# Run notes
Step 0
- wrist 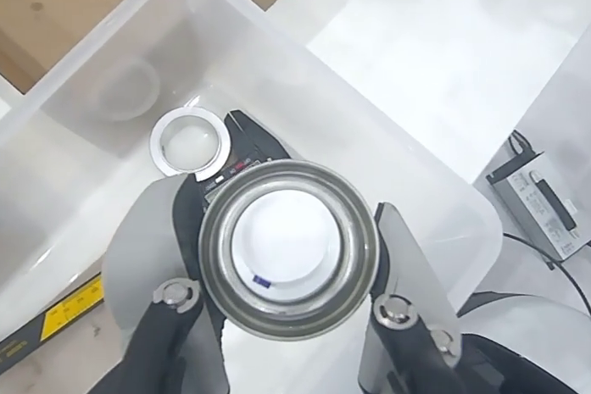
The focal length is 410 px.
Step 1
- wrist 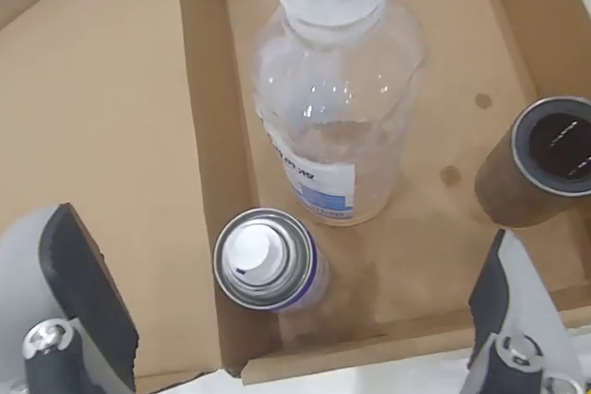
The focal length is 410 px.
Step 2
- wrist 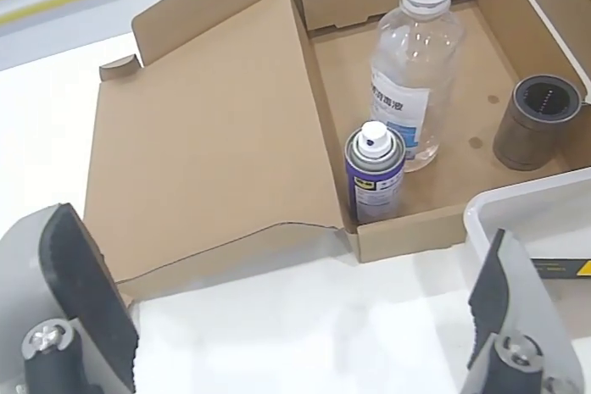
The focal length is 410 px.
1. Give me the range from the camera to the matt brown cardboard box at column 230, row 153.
382 mm.
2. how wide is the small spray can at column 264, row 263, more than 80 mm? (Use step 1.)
No.
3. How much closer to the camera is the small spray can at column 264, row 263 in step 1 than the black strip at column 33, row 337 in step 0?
78 mm.
